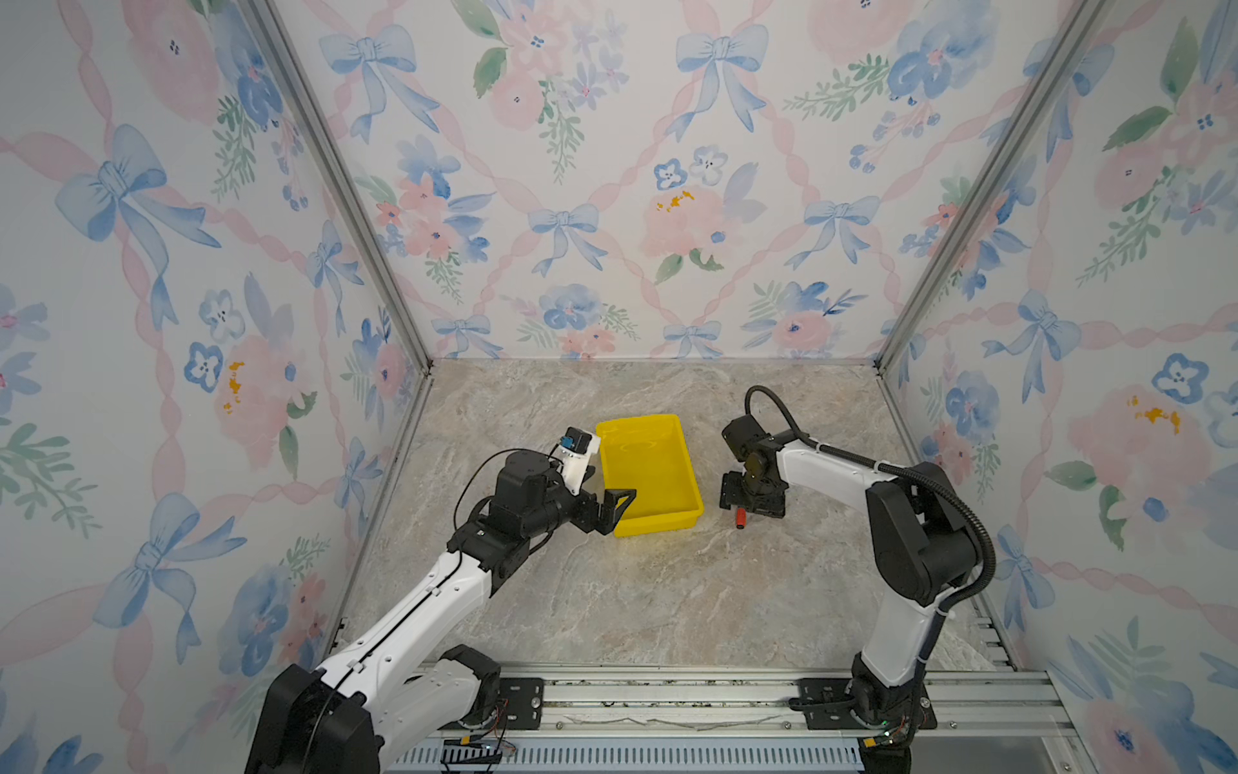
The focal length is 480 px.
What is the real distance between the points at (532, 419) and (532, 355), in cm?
20.9
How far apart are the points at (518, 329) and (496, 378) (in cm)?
13.2
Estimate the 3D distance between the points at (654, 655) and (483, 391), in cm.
70.5
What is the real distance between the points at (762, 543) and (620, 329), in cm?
59.3
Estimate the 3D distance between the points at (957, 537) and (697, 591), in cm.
46.3
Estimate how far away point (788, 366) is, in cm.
122.3
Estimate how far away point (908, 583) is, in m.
0.508
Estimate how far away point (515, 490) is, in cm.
59.5
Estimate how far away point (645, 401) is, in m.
1.148
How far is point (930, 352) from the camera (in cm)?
109.8
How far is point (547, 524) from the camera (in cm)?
66.6
